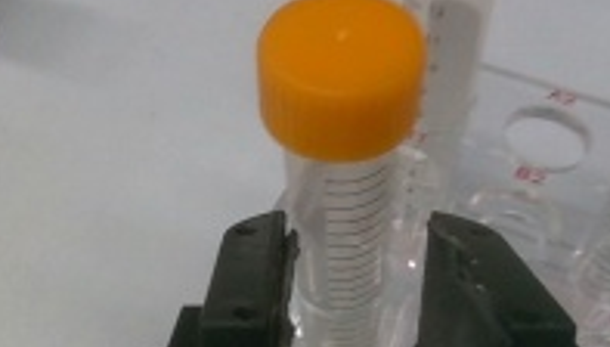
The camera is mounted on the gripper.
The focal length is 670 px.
Q1. Tell me the distance from the viewpoint to the spot at 150,187.
A1. 22.4 centimeters

Q2. How far does the camera sit from the spot at 85,57?
A2. 26.7 centimeters

Q3. Give me the depth of the spot at 97,4.
A3. 28.8 centimeters

